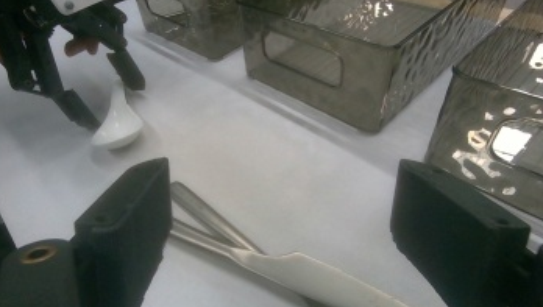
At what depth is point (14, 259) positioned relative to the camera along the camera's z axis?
5.9 centimetres

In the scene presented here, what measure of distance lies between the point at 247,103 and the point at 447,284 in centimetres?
25.5

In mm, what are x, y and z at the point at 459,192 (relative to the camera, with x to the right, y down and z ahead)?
(45, 9, 84)

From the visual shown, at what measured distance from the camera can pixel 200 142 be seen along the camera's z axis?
281 mm

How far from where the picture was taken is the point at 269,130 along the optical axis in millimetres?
288

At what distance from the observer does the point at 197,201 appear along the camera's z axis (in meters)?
0.235

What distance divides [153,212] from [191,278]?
12.8 centimetres

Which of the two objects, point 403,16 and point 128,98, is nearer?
point 128,98

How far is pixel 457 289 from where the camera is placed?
7.9 centimetres

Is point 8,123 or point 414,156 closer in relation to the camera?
point 414,156

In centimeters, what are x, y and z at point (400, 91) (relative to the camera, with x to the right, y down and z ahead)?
(9.9, -4.8, 26.9)

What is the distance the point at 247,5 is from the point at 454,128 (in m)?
0.188

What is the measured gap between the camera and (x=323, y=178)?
24.8 cm

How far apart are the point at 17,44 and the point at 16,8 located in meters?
0.025

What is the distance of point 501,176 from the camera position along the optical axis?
8.37 inches

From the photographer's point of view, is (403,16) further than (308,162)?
Yes

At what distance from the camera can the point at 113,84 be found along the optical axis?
1.072ft
